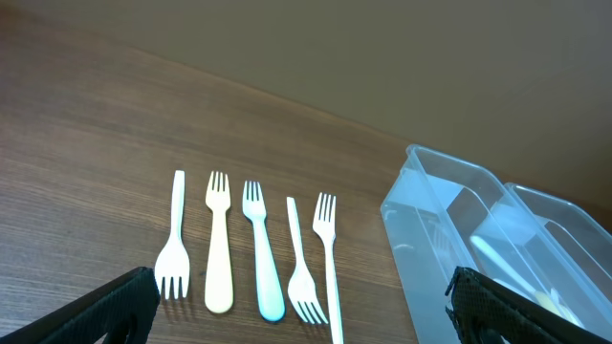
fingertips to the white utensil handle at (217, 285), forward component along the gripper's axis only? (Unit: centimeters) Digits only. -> 11.7
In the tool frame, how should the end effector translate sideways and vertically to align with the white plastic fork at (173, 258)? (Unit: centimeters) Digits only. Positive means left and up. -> 11.1, -10.6
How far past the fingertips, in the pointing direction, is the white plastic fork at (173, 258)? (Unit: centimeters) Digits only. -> 13.0
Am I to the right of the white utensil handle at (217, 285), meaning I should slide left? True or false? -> true
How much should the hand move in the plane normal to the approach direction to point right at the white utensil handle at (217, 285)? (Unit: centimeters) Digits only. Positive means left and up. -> 7.3, -12.3
